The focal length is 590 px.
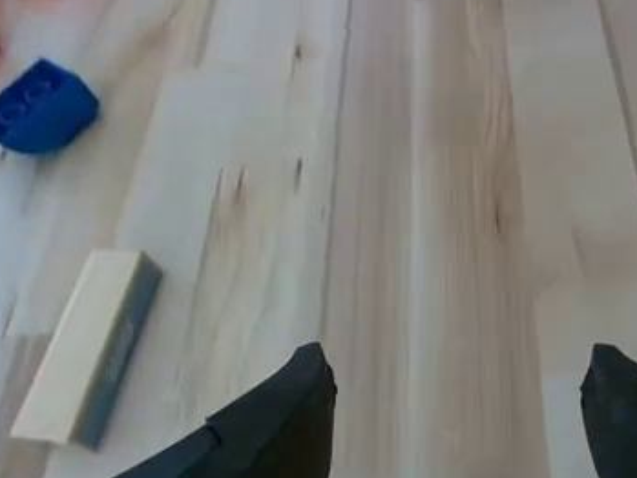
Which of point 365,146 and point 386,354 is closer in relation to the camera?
point 386,354

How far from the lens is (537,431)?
6.81 inches

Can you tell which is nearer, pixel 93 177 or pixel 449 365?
pixel 449 365

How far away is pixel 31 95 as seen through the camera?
1.028 feet

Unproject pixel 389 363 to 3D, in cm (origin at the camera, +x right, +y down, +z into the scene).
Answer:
(2.5, 4.3, 20.1)

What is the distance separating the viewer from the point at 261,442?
0.069m

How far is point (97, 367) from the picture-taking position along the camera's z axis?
0.219m

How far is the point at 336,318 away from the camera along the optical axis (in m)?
0.217

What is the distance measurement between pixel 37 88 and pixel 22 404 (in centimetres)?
15.7

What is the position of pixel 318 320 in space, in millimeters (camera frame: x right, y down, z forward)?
(1, 30, 219)

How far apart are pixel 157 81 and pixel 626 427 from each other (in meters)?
0.296

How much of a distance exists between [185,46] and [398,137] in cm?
14.3

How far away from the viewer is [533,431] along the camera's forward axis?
0.173 m

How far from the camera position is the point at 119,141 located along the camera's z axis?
0.306 m

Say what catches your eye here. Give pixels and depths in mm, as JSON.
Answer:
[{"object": "tan block", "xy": [88, 347], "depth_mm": 224}, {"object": "blue block", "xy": [33, 108], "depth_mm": 307}]

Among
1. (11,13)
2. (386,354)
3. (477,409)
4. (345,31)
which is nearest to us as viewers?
(477,409)

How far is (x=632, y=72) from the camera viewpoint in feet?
0.783
